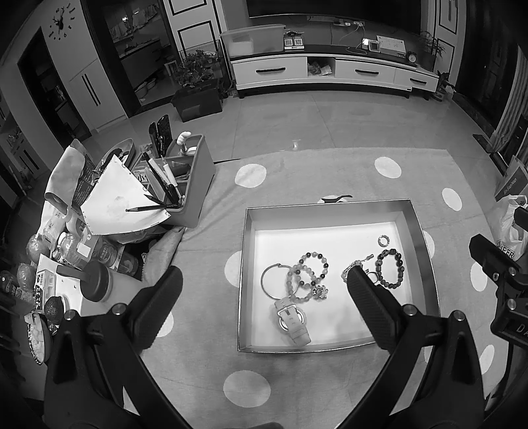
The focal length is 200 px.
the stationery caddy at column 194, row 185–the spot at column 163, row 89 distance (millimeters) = 2824
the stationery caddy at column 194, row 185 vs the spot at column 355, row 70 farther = spot at column 355, row 70
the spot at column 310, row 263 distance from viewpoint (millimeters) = 318
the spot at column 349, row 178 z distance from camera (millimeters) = 407
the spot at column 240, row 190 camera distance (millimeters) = 423
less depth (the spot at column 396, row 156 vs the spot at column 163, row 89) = spot at column 396, row 156
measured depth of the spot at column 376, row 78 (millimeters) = 1311
